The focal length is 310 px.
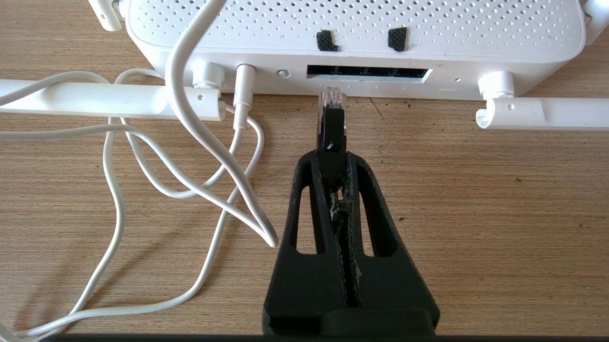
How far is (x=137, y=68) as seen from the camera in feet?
0.533

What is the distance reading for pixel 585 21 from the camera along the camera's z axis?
14.8 centimetres

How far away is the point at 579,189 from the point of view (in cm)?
14.9

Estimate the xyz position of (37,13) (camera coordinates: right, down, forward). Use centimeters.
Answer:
(-15.5, -9.4, 17.7)

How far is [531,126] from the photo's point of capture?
0.134 m

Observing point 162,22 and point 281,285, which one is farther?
point 162,22

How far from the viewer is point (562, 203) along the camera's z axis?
0.483 ft

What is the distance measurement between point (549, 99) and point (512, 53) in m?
0.028

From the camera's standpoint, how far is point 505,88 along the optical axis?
0.443 ft

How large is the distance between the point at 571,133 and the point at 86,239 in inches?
9.68

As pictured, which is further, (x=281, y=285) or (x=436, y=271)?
(x=436, y=271)

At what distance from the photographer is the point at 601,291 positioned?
13.6cm

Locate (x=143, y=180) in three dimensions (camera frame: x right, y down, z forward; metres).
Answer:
(-0.080, 0.003, 0.151)

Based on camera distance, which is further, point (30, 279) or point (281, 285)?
point (30, 279)

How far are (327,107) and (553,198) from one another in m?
0.121

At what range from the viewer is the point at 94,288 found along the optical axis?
0.451 ft

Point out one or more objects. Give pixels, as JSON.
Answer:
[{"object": "black ethernet cable plug", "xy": [331, 118]}]

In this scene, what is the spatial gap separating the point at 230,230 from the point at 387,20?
117 millimetres
